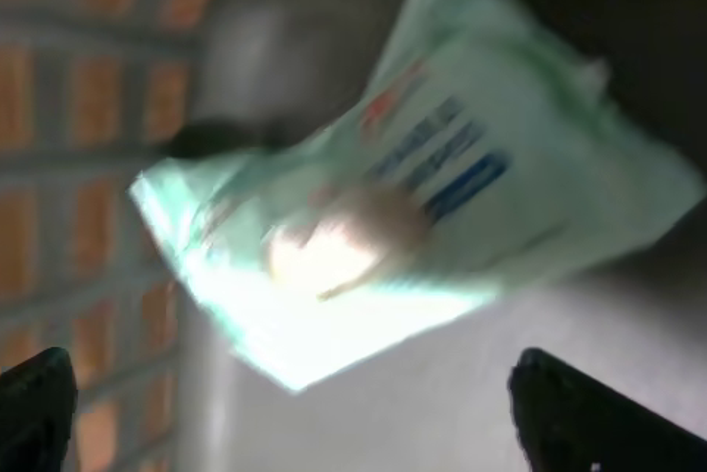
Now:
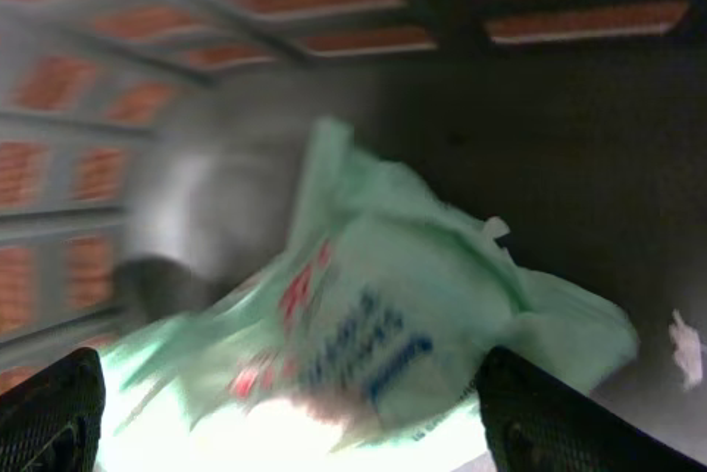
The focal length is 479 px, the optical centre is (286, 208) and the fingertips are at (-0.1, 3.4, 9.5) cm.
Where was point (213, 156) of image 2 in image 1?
[289, 7]
